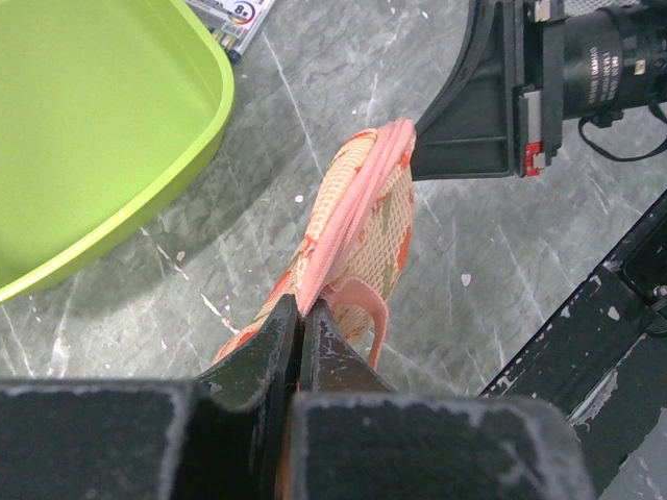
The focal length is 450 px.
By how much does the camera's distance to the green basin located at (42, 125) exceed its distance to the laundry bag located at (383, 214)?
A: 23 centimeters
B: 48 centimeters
A
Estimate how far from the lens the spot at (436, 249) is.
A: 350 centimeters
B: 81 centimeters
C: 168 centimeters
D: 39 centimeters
D
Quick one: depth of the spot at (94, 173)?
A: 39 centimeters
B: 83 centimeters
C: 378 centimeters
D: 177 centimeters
A
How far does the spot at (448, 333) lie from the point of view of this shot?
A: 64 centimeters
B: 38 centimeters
B
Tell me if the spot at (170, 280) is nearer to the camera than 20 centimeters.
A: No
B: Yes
A
